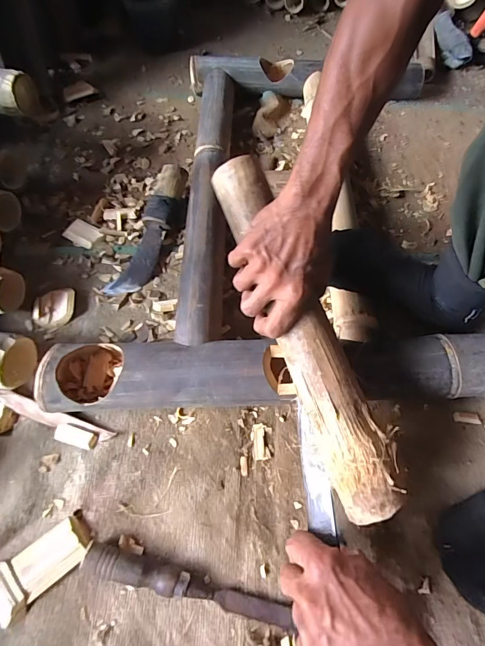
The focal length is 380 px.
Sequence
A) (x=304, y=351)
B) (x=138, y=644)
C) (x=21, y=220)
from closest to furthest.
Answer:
(x=304, y=351) → (x=138, y=644) → (x=21, y=220)

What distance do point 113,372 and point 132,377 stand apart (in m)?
0.05

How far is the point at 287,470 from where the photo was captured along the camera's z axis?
48.6 centimetres

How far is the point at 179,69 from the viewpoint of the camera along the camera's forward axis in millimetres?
802

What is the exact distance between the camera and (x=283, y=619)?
1.426 feet

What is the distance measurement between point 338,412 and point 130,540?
268mm

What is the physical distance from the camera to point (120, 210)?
0.63 m

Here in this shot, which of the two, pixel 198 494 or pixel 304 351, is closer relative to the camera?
pixel 304 351

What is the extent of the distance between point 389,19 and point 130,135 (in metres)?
0.58

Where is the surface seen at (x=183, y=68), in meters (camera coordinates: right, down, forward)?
(-0.140, -0.600, 0.802)

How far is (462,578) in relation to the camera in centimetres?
42.0

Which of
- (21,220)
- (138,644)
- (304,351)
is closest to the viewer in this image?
(304,351)

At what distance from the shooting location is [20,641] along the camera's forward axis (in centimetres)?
44.7

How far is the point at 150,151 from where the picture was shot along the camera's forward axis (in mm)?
696

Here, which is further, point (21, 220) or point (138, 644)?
point (21, 220)

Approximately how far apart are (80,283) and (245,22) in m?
0.81

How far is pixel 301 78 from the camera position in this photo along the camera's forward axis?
68.8cm

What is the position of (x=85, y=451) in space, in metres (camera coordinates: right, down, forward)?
(-0.180, 0.139, 0.506)

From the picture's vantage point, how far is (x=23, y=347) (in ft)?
1.70

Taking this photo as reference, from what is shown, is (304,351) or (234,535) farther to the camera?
(234,535)

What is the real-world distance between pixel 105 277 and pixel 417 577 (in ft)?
1.78

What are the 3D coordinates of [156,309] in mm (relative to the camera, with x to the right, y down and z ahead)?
(-121, -30, 569)

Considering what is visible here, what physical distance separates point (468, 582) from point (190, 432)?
0.34 meters
